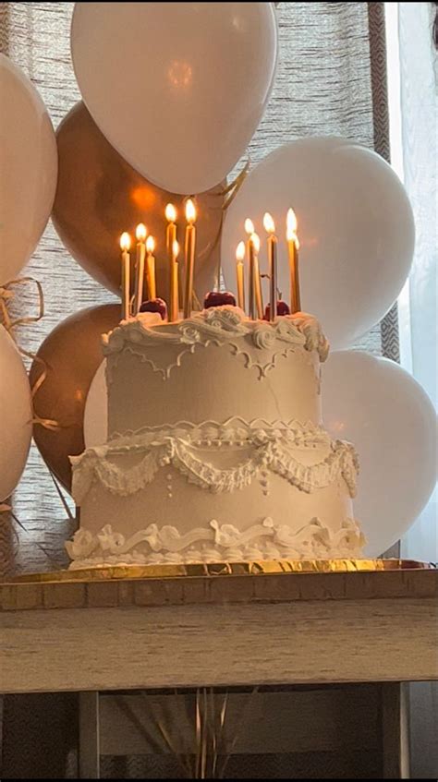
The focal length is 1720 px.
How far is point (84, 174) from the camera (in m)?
1.686
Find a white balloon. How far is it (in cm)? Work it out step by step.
Location: (331, 230)
Opposite edges: (279, 149), (383, 315)
Span in the image = sqrt((383 - 279)^2 + (315 - 149)^2) = 196 px
True span ≈ 18.8 cm
Depth = focal length * true span / span in the image = 1720 * 18.8 / 196 = 165.0 cm
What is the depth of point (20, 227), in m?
1.599
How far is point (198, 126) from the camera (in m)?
1.475
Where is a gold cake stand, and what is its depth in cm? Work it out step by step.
Location: (225, 571)
Opposite edges: (10, 582), (428, 563)
Span in the image = sqrt((428 - 10)^2 + (582 - 563)^2) = 418 px
True span ≈ 30.9 cm
Depth = focal length * true span / span in the image = 1720 * 30.9 / 418 = 127.1 cm
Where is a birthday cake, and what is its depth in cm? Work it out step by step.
Location: (213, 445)
Opposite edges: (78, 503), (319, 401)
Span in the image = sqrt((319 - 78)^2 + (503 - 401)^2) = 262 px
True span ≈ 20.7 cm
Depth = focal length * true span / span in the image = 1720 * 20.7 / 262 = 135.9 cm
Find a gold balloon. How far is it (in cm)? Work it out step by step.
Location: (121, 208)
Opposite edges: (58, 156), (215, 278)
Span in the image = sqrt((215 - 58)^2 + (278 - 156)^2) = 199 px
True span ≈ 19.6 cm
Depth = focal length * true span / span in the image = 1720 * 19.6 / 199 = 169.4 cm
